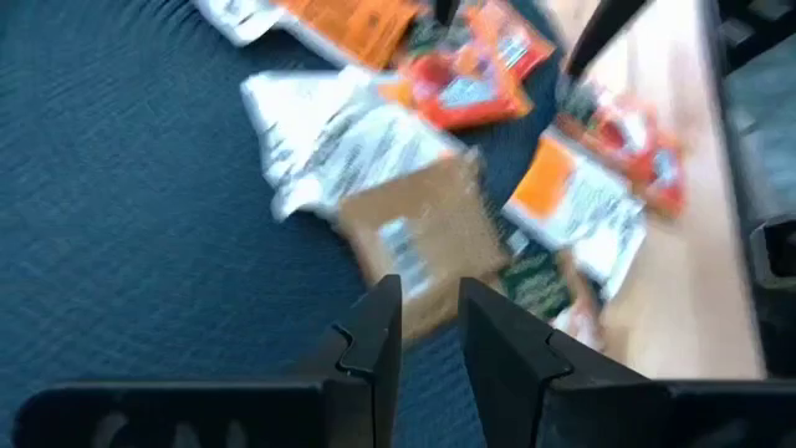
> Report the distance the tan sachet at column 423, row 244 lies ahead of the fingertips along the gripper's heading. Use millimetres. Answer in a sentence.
Projected onto the approach axis, the distance from the fingertips to the tan sachet at column 423, row 244 comes to 67 millimetres.
